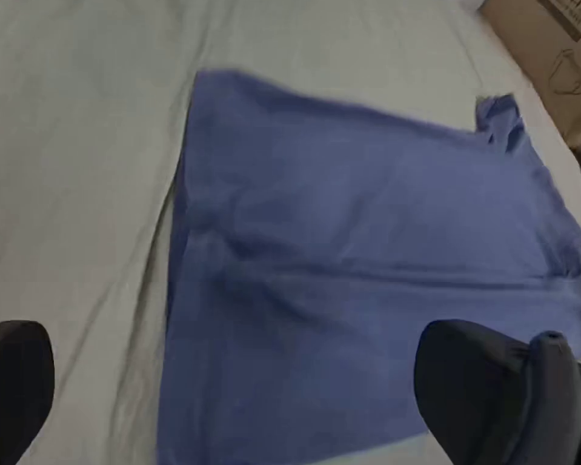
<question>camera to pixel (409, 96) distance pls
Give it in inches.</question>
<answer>Depth: 17.4 inches.</answer>
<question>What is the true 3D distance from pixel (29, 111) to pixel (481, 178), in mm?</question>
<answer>roughly 526 millimetres</answer>
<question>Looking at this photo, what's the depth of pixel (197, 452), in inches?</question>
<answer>Pixel (197, 452) sits about 7.5 inches away.</answer>
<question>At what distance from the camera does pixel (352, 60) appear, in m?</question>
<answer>It's about 0.423 metres away.</answer>
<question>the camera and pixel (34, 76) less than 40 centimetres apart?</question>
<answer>yes</answer>
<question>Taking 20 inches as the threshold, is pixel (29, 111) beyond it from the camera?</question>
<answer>no</answer>
